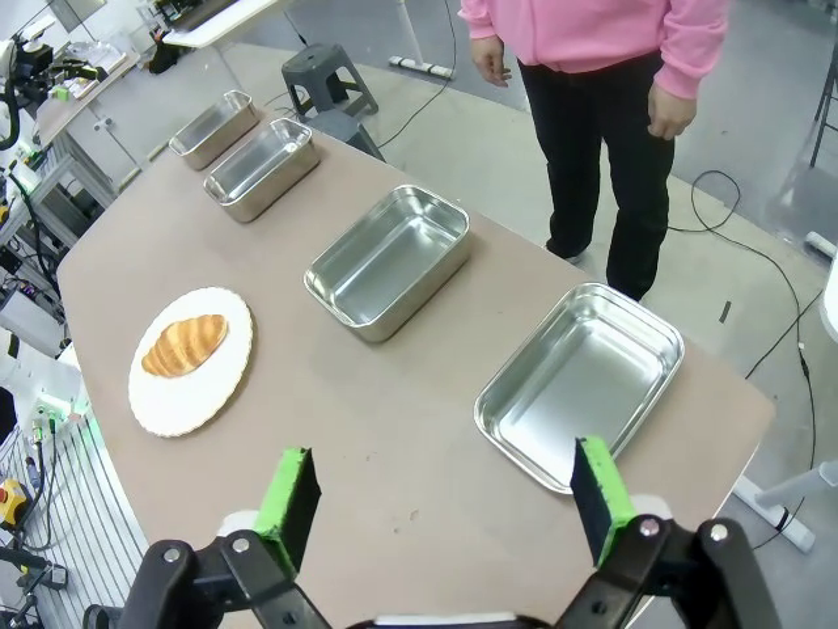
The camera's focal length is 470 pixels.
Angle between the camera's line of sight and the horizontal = 56 degrees
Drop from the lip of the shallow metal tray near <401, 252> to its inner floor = 0.052 metres
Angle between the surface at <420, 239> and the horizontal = 3 degrees
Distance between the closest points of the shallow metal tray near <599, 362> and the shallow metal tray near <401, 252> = 0.126 metres
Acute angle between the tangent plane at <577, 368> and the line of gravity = 88 degrees
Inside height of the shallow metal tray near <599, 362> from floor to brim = 0.051 metres
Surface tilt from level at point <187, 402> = 6 degrees
